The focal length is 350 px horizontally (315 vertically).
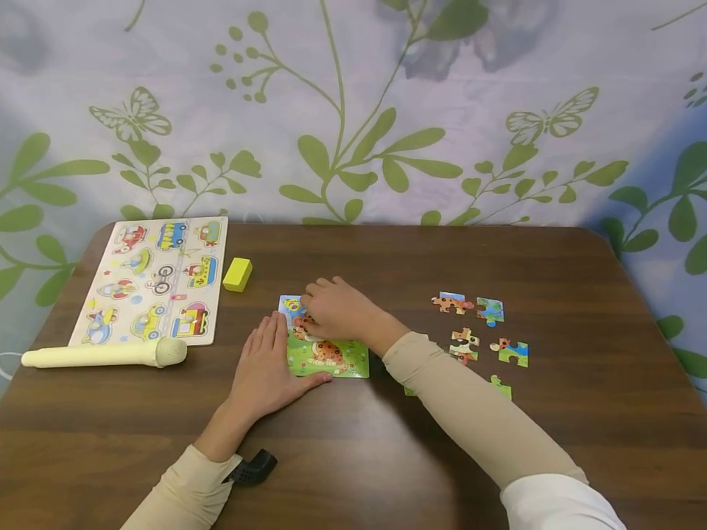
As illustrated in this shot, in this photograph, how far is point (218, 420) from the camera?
0.412 m

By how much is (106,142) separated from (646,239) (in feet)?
3.108

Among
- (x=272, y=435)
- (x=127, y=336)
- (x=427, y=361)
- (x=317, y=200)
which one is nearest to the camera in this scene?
(x=427, y=361)

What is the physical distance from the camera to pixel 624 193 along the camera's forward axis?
2.176 ft

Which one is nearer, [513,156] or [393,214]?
[513,156]

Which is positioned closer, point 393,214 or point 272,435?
point 272,435

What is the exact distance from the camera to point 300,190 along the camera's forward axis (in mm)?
625

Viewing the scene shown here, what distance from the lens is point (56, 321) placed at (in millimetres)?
538

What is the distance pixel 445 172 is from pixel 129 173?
1.842 ft

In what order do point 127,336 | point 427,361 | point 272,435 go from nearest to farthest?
1. point 427,361
2. point 272,435
3. point 127,336

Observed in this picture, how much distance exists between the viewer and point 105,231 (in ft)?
2.149

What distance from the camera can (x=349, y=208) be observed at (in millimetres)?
656

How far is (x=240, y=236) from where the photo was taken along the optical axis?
67.1cm

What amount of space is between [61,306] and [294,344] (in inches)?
16.12

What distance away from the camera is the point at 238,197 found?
0.659 meters

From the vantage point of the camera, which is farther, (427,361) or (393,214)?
(393,214)

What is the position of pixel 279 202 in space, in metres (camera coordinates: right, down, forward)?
(-0.144, -0.133, 0.658)

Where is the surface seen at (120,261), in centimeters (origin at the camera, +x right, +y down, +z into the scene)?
(-43.4, -0.7, 61.4)

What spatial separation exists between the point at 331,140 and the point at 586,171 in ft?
1.414

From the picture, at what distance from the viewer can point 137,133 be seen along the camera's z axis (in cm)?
51.3

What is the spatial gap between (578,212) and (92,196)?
0.920m

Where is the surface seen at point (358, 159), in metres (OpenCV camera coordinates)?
(0.008, -0.189, 0.560)

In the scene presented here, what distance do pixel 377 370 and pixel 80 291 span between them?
53.1 cm
